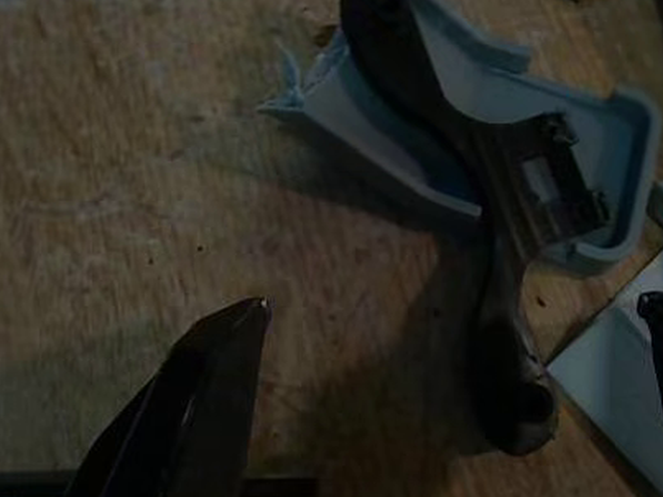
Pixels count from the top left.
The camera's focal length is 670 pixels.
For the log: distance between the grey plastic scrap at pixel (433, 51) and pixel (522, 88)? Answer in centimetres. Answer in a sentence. The actual distance between the grey plastic scrap at pixel (433, 51) and pixel (522, 88) is close to 2.6 centimetres.
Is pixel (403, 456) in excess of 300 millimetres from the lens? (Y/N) N
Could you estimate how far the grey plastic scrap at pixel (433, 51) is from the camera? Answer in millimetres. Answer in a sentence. From the viewpoint of this photo, the grey plastic scrap at pixel (433, 51) is 158 millimetres away.
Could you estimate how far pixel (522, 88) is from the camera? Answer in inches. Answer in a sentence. Pixel (522, 88) appears at a camera distance of 6.5 inches.
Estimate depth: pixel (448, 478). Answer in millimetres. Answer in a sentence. From where the picture was taken, pixel (448, 478) is about 138 millimetres away.
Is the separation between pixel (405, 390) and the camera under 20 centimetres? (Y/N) Y
